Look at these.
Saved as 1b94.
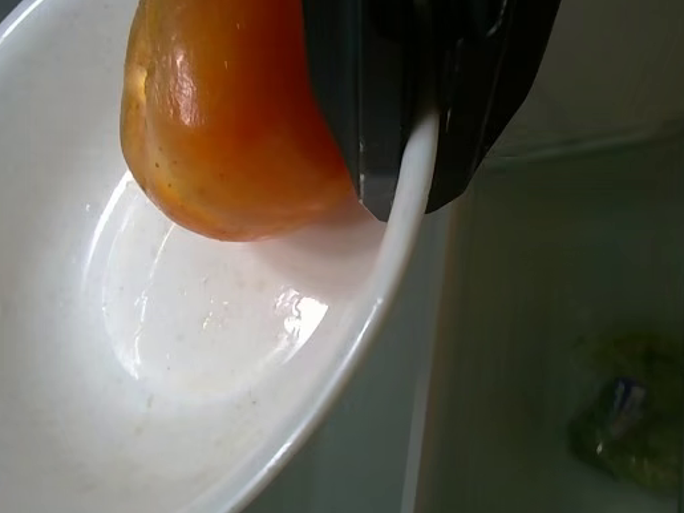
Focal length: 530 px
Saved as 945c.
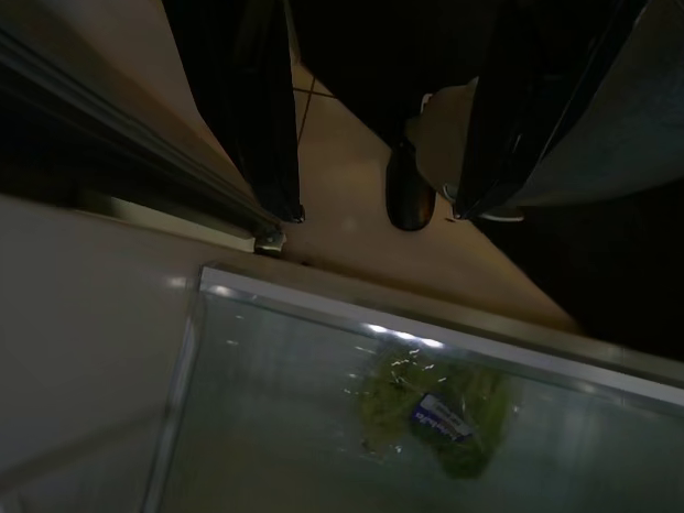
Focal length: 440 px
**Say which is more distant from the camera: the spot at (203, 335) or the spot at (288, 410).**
The spot at (288, 410) lies farther out.

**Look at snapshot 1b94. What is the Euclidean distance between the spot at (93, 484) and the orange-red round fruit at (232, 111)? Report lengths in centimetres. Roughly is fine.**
10cm

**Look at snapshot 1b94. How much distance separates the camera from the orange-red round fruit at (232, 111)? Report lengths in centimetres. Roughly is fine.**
Roughly 9cm from the viewpoint.

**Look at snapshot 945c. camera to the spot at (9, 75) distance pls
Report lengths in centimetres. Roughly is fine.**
It's roughly 13cm from the lens.

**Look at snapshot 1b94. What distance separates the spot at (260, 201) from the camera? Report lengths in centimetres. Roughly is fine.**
Looks like 10cm.

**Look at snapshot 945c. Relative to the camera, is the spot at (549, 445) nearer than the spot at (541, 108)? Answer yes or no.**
no

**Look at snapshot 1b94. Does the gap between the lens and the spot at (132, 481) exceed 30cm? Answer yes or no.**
no

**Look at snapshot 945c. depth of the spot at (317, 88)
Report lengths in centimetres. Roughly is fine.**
Roughly 66cm from the viewpoint.

